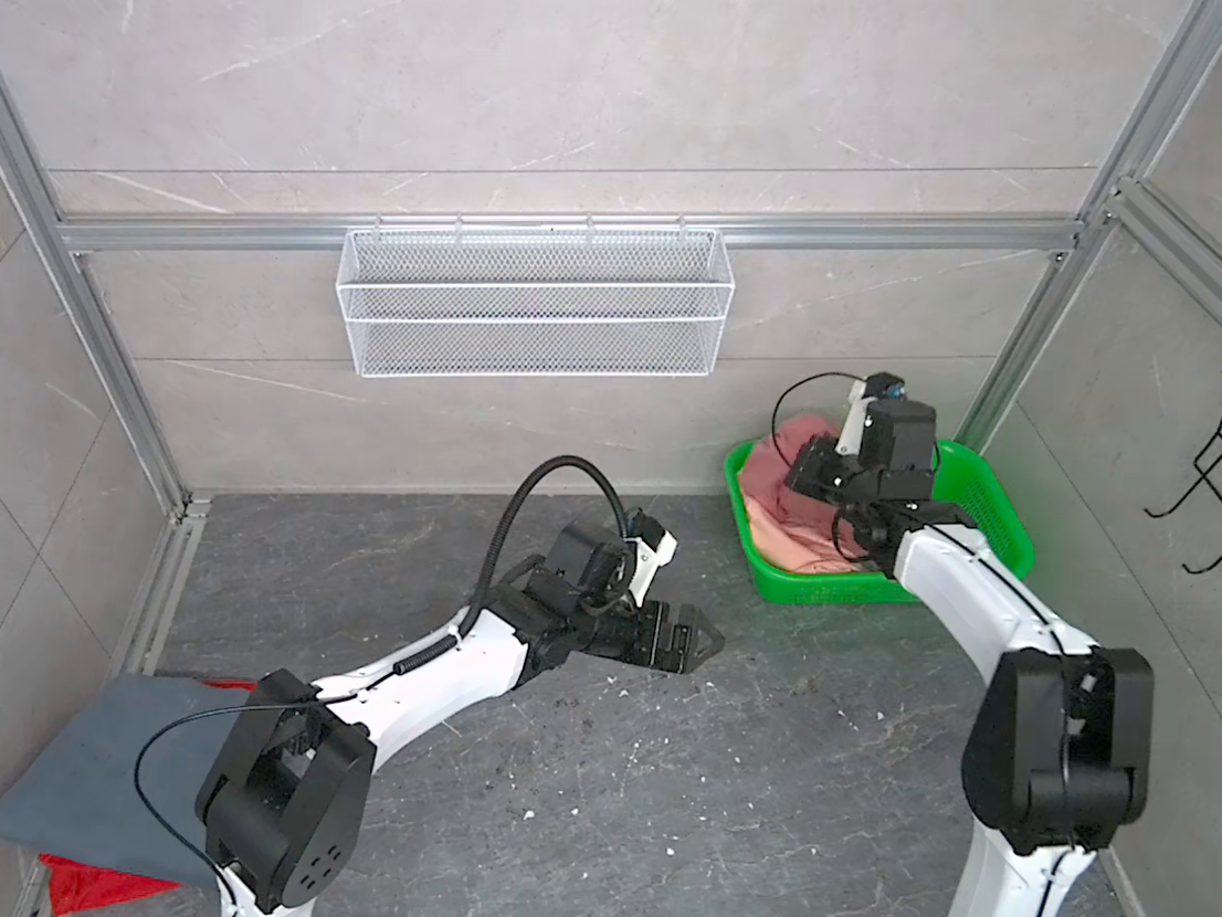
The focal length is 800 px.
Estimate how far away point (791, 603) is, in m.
1.099
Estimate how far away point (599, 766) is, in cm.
95.0
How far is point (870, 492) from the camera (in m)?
0.744
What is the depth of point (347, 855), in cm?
54.0
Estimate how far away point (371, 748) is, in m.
0.499
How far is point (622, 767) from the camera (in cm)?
95.0
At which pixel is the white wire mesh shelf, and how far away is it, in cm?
(478, 314), 95.5 cm
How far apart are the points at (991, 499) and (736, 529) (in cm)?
37.1
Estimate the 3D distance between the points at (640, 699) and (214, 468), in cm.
73.3
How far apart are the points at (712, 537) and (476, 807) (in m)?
0.534
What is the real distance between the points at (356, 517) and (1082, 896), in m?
1.006
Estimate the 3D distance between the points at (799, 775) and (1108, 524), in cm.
47.0
